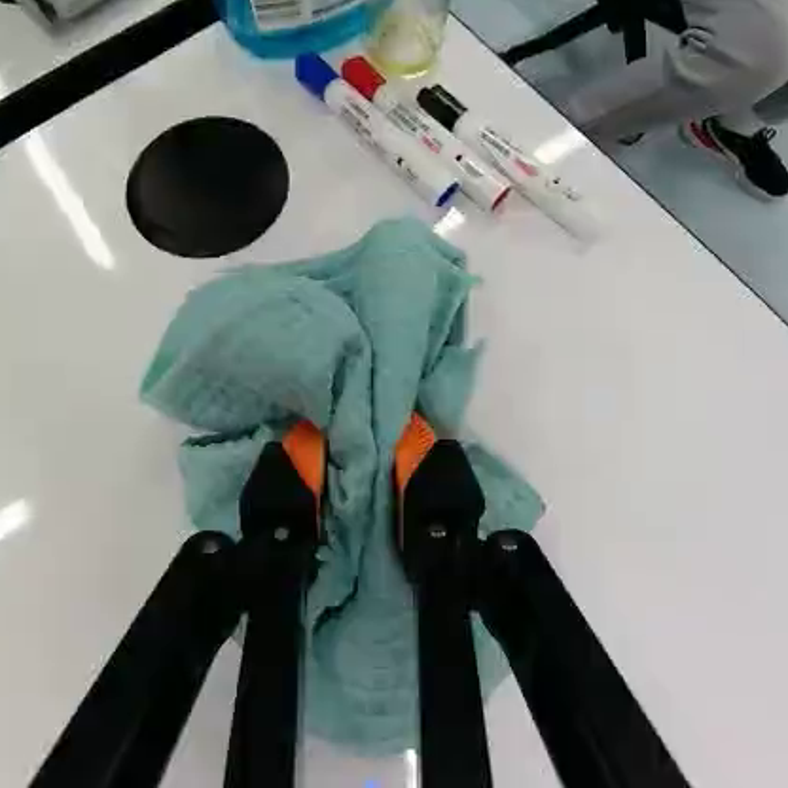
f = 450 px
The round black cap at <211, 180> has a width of 9 centimeters.
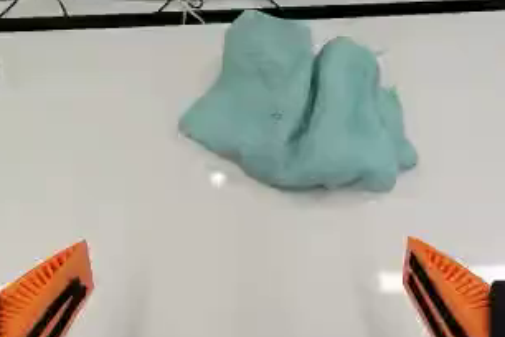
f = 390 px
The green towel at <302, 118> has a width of 21 centimeters.
